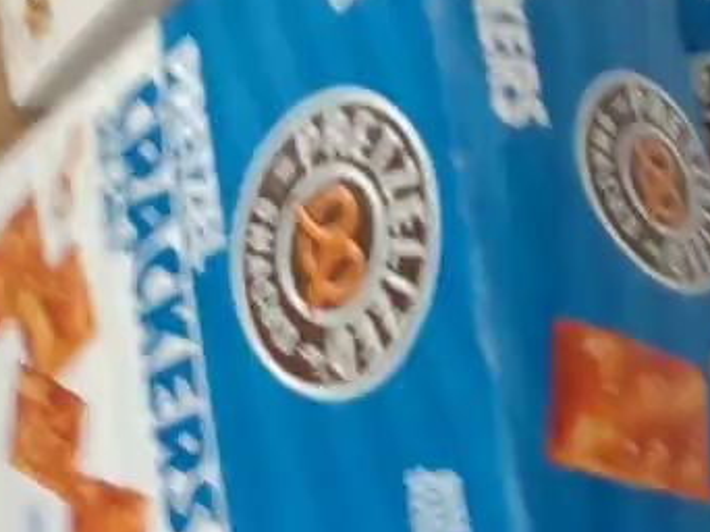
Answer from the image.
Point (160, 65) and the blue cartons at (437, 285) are 10.1 cm apart.
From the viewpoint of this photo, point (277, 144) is 24.1 cm away.
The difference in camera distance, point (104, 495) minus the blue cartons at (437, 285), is 7.8 cm.
